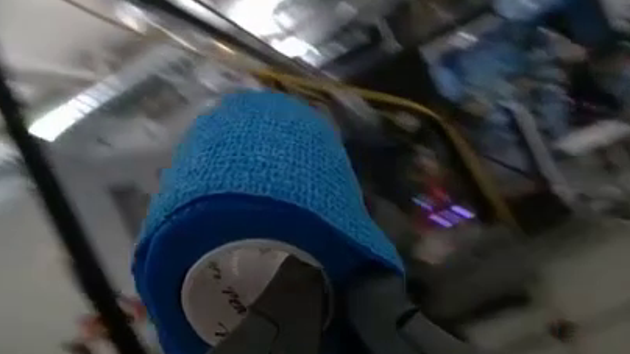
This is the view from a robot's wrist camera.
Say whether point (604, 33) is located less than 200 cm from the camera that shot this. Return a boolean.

false

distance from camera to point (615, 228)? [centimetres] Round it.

366 cm

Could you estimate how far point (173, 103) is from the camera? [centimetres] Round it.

502 cm

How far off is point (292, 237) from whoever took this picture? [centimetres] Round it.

9 cm

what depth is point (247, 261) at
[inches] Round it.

4 in

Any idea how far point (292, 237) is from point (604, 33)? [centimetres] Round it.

553 cm

